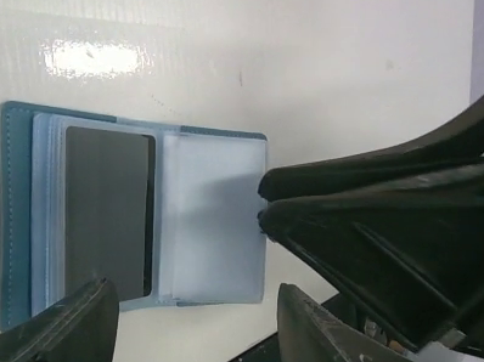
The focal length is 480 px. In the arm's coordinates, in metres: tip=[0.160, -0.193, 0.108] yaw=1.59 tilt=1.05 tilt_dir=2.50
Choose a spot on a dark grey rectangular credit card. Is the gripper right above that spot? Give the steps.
Dark grey rectangular credit card: pixel (111, 165)
Where the gripper would land: (41, 250)
Offset right in the picture ≈ 0.036 m
Offset up in the picture ≈ 0.038 m
Picture right, in the arm's axes = (cos(yaw), sin(yaw)) = (cos(1.59), sin(1.59)) = (-0.019, 1.000)
Picture up, in the arm's axes = (-sin(yaw), cos(yaw)) = (-1.000, -0.019)
Move = offset right * picture right + offset up * picture up = 0.036 * (-0.019, 1.000) + 0.038 * (-1.000, -0.019) = (-0.039, 0.035) m
New position = tip + move = (0.160, -0.193) + (-0.039, 0.035) = (0.121, -0.158) m
Distance to move = sqrt((-0.039)^2 + 0.035^2) = 0.052 m
Lined up (within 0.02 m)? 0.052 >= 0.02, so no
